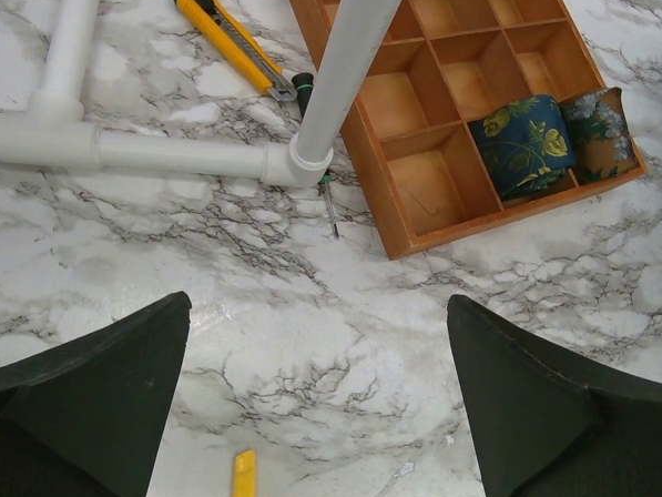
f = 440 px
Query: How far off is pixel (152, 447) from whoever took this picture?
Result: Approximately 119 millimetres.
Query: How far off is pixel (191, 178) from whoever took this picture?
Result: Approximately 348 millimetres.
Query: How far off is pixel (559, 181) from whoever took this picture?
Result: Approximately 378 millimetres.
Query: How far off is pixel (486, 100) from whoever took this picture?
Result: Approximately 434 millimetres.
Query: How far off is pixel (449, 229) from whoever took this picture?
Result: Approximately 334 millimetres.
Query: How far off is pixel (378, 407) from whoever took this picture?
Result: Approximately 335 millimetres.
